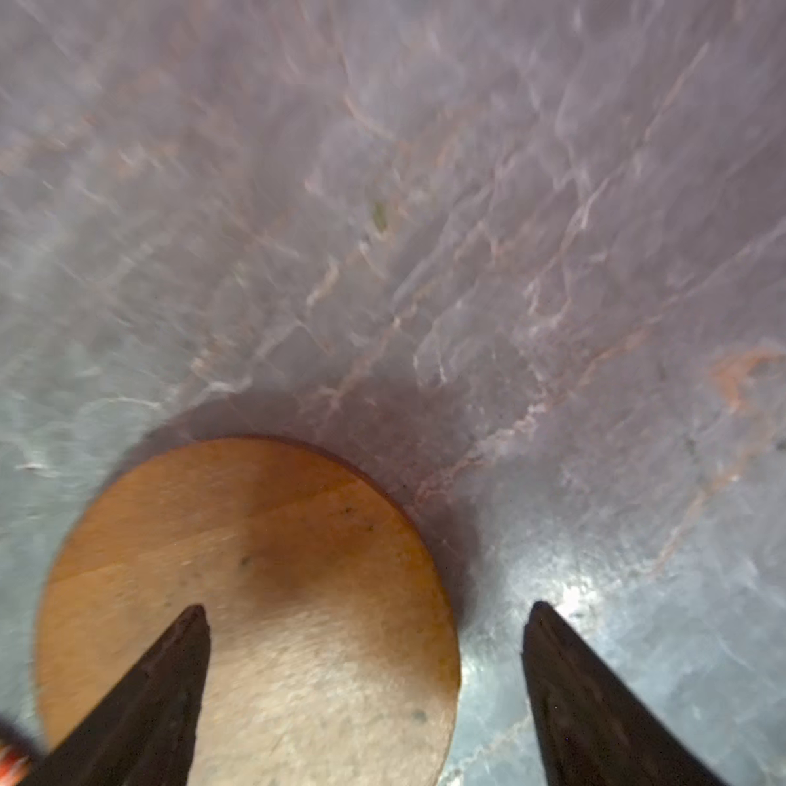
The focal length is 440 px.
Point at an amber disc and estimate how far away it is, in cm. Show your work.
Pixel: (248, 528)
Opposite edges: (40, 612), (450, 612)
Apparent span = 450 - 40 = 410 px
Real span ≈ 10.6 cm
Depth = focal length · real span / apparent span = 440 · 10.6 / 410 = 11.4 cm
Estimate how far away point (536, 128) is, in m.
0.117
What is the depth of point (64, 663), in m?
0.115
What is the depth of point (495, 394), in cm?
11.7
